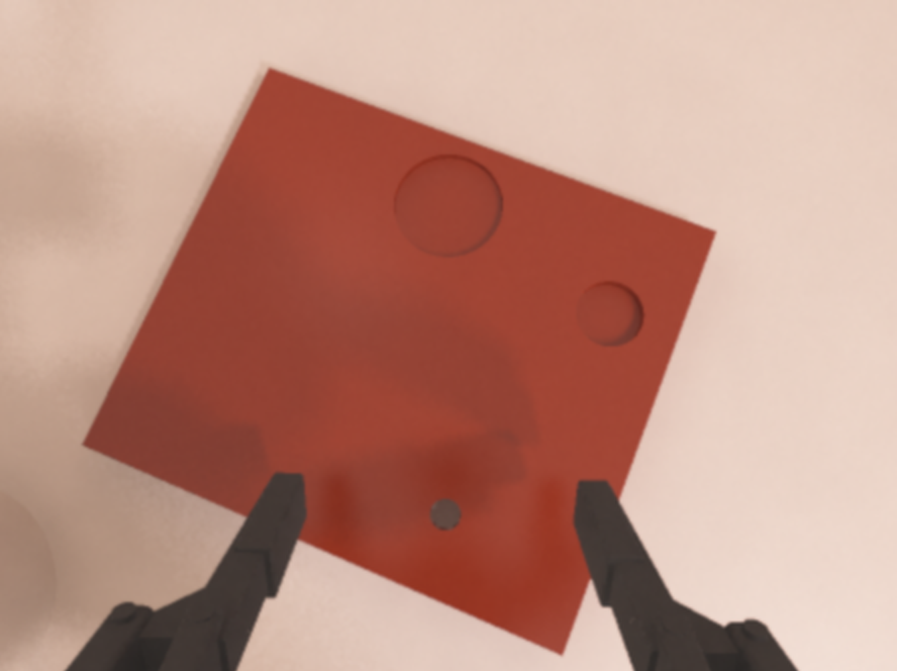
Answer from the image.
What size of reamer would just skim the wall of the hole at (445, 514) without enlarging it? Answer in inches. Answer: 0.4 inches
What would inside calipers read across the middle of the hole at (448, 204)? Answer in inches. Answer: 1.6 inches
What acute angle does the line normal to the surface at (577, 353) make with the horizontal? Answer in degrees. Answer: 90°
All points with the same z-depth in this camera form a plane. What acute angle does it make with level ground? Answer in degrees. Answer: 13°
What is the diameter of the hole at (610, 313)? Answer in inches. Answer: 0.9 inches
